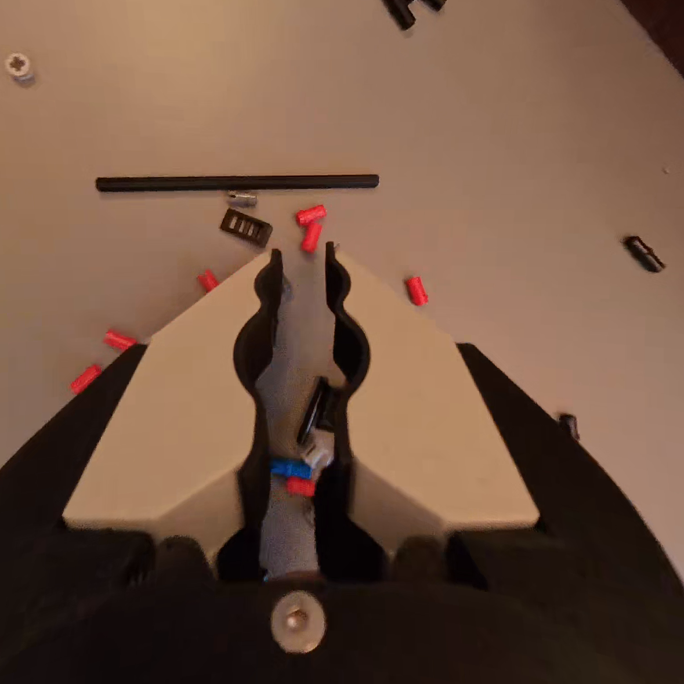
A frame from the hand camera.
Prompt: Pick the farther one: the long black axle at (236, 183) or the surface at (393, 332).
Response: My answer is the long black axle at (236, 183).

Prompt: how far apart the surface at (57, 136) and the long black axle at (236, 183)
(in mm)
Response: roughly 62 mm

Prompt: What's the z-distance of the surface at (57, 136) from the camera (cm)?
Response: Estimated at 14.3 cm.

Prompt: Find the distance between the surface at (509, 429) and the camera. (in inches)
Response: 3.2 in, roughly.

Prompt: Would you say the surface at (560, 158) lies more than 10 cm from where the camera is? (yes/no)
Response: Yes.

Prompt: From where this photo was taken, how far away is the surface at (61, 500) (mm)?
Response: That's 64 mm.

